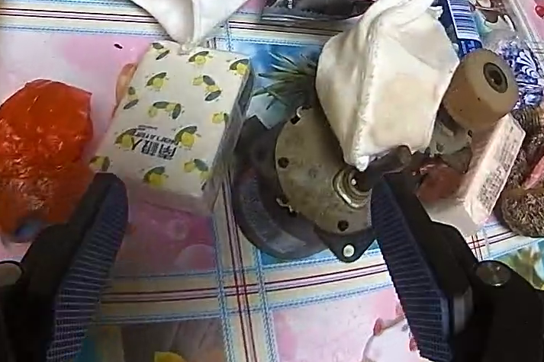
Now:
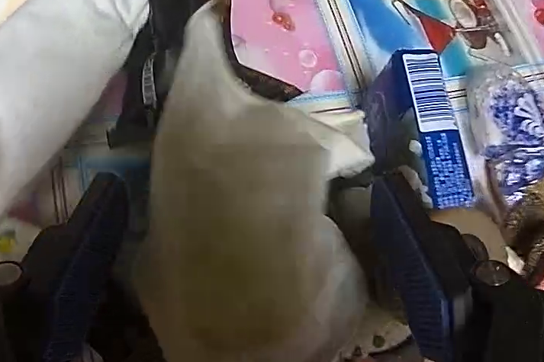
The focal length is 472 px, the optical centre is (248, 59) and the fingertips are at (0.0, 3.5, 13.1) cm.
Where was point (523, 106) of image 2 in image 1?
[523, 57]
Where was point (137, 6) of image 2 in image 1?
out of view
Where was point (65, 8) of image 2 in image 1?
out of view
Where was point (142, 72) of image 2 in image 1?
out of view
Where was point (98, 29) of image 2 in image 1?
out of view
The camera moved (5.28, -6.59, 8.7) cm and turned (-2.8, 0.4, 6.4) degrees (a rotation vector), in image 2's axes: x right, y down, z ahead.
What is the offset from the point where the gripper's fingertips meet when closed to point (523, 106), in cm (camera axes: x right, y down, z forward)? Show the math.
In image 1: (523, 57)
Lens distortion: too large to triangulate
Depth by eye ≈ 22.8 cm
Right of the camera ≈ 15.2 cm
Down from the camera ≈ 2.6 cm
From the fingertips = (right, down, depth) − fingertips = (15.2, 2.6, 22.8) − (0.0, 3.5, 13.1) = (15.2, -0.9, 9.7) cm
Would the fingertips close on that exact spot? no
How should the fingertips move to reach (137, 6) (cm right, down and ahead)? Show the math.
In image 1: out of view, so can't triangulate
Depth by eye ≈ 17.6 cm
Right of the camera = (x − centre x) × depth ÷ focal length = (137 − 248) × 17.6 ÷ 472 = -4.1 cm
Down from the camera = (y − centre y) × depth ÷ focal length = (6 − 59) × 17.6 ÷ 472 = -2.0 cm
From the fingertips = (right, down, depth) − fingertips = (-4.1, -2.0, 17.6) − (0.0, 3.5, 13.1) = (-4.1, -5.5, 4.5) cm
Would the fingertips close on that exact spot? no
